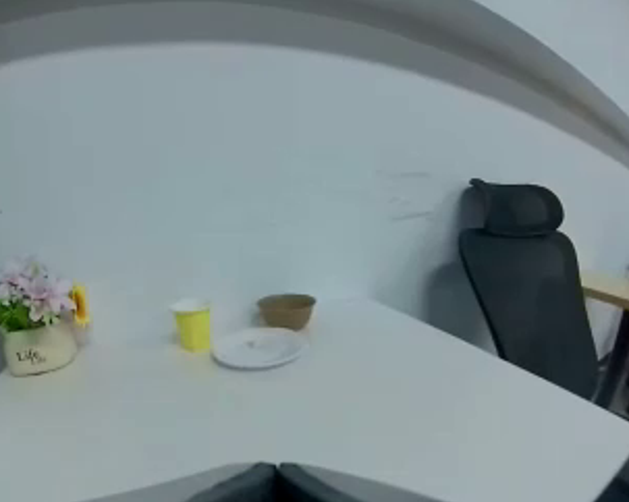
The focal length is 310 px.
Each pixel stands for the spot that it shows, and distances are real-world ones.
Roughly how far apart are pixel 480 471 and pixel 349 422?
143 millimetres

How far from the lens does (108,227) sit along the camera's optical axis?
1.703ft

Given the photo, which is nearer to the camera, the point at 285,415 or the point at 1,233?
the point at 285,415

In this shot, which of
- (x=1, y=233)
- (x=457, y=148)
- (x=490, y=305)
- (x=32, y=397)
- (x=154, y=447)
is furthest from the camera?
(x=457, y=148)

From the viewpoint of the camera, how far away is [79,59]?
460 mm

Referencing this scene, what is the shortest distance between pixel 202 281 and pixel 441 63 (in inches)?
32.59

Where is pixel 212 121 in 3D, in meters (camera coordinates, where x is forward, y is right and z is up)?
(0.578, -0.190, 0.256)

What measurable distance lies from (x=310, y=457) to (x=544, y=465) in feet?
0.762

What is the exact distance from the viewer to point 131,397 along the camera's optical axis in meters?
0.343

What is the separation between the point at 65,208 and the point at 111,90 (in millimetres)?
236

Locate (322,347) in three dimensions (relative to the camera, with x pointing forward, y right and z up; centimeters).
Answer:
(49.8, 1.6, -15.8)

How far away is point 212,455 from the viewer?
0.832 feet

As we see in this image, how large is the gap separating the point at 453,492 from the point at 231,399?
0.269 meters

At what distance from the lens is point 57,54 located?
44.0cm

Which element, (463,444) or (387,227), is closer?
(463,444)

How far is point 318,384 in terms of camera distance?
38.7 centimetres

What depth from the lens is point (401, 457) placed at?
25.5 cm

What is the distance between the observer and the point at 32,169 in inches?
17.61

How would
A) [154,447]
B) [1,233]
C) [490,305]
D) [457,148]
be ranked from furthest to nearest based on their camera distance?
[457,148] > [490,305] > [1,233] > [154,447]

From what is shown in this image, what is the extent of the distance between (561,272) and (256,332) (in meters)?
0.897

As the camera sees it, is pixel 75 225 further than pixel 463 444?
Yes

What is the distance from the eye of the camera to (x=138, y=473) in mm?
218

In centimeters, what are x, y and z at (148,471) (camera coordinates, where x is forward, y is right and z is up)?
(22.3, -15.5, -20.6)
